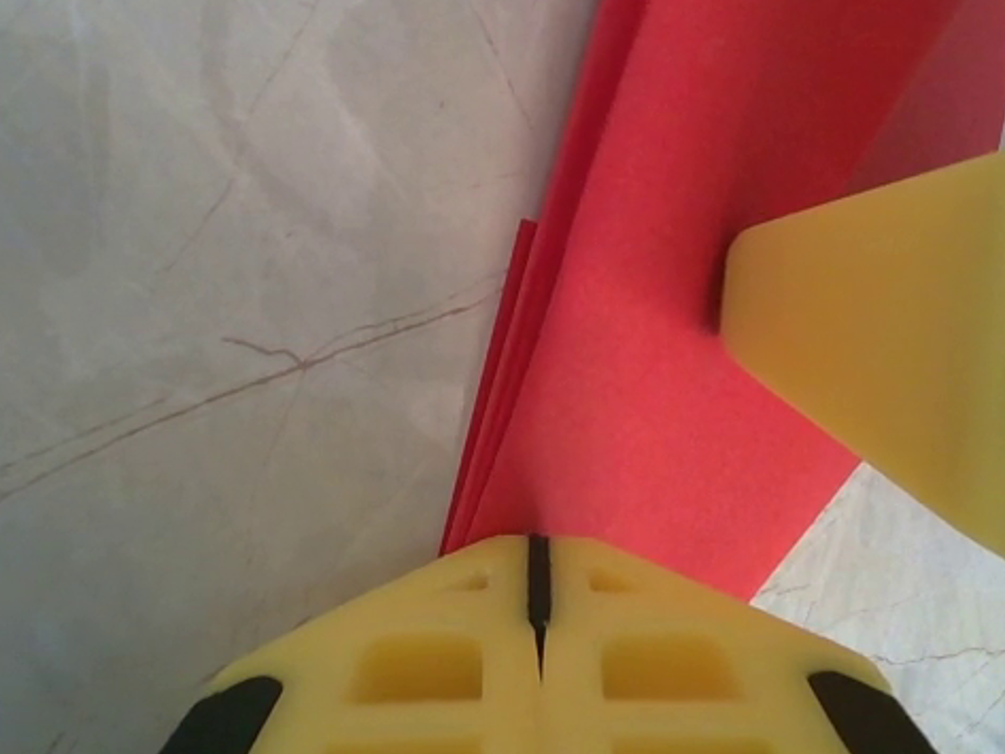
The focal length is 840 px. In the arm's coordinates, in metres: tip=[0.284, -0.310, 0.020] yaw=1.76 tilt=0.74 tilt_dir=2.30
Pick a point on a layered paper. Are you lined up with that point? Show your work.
Layered paper: pixel (717, 98)
Spot straight below the gripper: (521, 572)
Error right in the image ≈ 0.026 m
Error up in the image ≈ 0.054 m
Image right, in the arm's axes = (cos(yaw), sin(yaw)) = (cos(1.76), sin(1.76)) = (-0.188, 0.982)
Image up, in the arm's axes = (-sin(yaw), cos(yaw)) = (-0.982, -0.188)
Move = error right * image right + error up * image up = 0.026 * (-0.188, 0.982) + 0.054 * (-0.982, -0.188) = (-0.058, 0.015) m
Target = tip + move = (0.284, -0.310) + (-0.058, 0.015) = (0.226, -0.295) m
Distance to move = sqrt((-0.058)^2 + 0.015^2) = 0.060 m
Lined up (within 0.02 m)? 0.060 >= 0.02, so no
